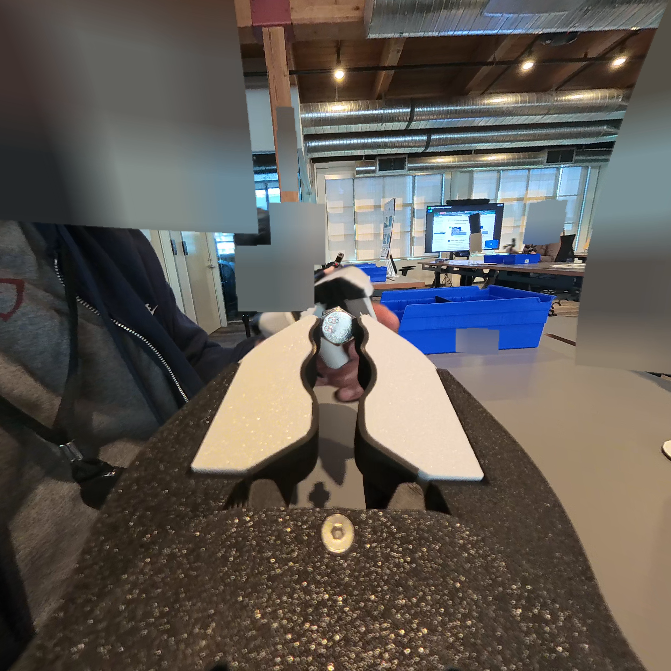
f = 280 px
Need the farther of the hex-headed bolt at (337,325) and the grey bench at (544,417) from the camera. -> the grey bench
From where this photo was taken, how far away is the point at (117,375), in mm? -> 258 mm
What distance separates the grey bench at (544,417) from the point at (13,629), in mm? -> 462 mm
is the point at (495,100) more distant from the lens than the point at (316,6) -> yes
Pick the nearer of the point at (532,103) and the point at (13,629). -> the point at (13,629)
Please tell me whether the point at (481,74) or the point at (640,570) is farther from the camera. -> the point at (481,74)
